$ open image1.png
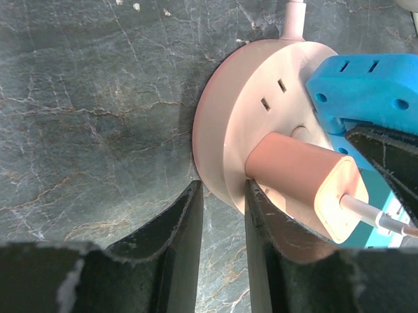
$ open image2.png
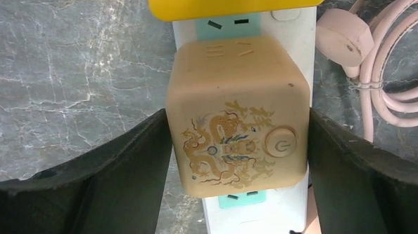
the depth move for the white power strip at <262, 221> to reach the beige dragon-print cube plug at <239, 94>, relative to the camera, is closer
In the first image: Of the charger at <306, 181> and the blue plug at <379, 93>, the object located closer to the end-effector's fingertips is the charger.
